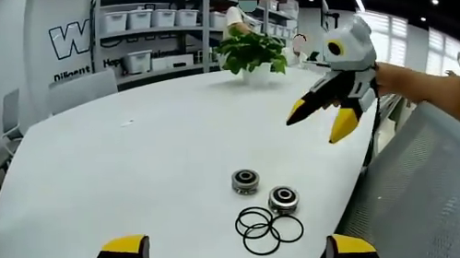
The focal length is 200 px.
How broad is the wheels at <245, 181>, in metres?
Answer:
0.037 m
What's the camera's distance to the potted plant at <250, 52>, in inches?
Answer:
33.0 in
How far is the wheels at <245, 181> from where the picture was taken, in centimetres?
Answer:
28.0 cm
